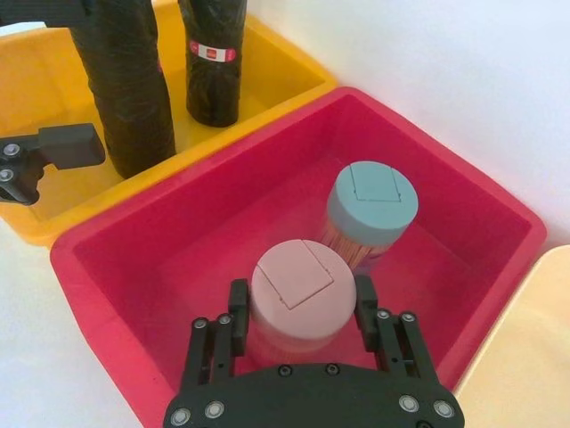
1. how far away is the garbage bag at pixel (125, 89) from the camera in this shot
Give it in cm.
20.4
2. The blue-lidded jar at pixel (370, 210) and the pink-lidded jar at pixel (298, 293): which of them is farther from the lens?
blue-lidded jar
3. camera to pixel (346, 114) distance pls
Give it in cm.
27.8
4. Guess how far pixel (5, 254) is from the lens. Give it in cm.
22.8
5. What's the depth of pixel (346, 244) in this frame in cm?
20.4
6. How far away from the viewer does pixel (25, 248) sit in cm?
23.1
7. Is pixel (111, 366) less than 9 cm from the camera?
no
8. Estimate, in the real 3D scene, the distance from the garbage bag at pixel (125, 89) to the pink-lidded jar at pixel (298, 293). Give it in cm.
15.8
